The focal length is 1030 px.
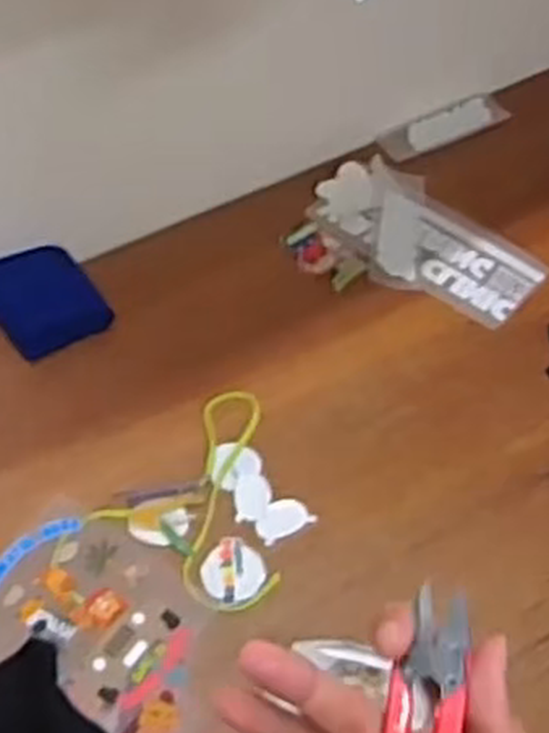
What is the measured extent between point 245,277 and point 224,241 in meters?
0.069

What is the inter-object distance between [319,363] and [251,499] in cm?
19.1

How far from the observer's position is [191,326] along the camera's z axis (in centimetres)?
114.0

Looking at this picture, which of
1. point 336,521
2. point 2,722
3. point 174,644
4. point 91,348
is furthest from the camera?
point 91,348

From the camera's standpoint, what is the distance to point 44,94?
43.48 inches

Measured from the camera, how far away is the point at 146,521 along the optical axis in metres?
0.980

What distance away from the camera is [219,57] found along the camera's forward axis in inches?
49.03

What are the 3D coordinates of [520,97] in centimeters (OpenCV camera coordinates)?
(35.5, -38.7, 148.9)

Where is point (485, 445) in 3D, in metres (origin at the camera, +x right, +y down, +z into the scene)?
(0.220, 0.083, 1.072)

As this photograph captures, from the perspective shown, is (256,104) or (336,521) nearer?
(336,521)

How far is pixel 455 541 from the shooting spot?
0.996 m

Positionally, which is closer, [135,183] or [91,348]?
[91,348]

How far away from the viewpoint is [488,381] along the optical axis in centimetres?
112.9

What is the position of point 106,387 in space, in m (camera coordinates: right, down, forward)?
(-0.177, 0.022, 1.078)

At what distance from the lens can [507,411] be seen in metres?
1.102

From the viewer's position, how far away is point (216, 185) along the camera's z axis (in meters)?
1.308

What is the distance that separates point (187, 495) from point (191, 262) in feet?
1.073

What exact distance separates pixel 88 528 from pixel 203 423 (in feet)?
0.536

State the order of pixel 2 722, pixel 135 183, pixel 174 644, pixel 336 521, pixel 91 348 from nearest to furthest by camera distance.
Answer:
1. pixel 2 722
2. pixel 174 644
3. pixel 336 521
4. pixel 91 348
5. pixel 135 183

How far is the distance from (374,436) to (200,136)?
450 millimetres

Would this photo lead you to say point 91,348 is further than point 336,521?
Yes

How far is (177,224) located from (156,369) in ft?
0.859

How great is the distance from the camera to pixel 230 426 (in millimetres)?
1053
